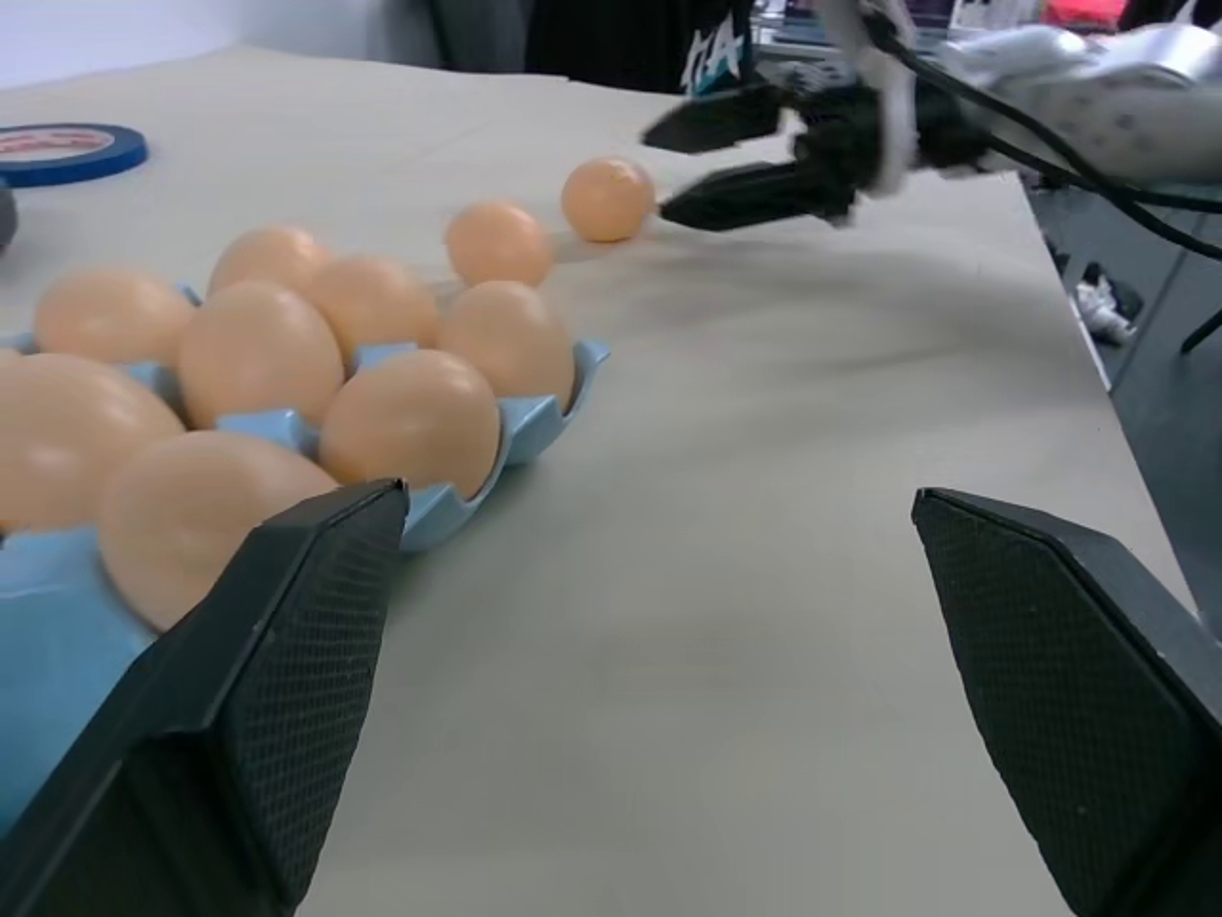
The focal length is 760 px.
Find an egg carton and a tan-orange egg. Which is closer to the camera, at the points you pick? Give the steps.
Egg carton: pixel (69, 635), depth: about 13.7 cm
Tan-orange egg: pixel (413, 419), depth: about 17.3 cm
Depths: 13.7 < 17.3
Closer to the camera: egg carton
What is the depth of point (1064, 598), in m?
0.07
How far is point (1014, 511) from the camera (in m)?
0.09
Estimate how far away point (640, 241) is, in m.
0.41
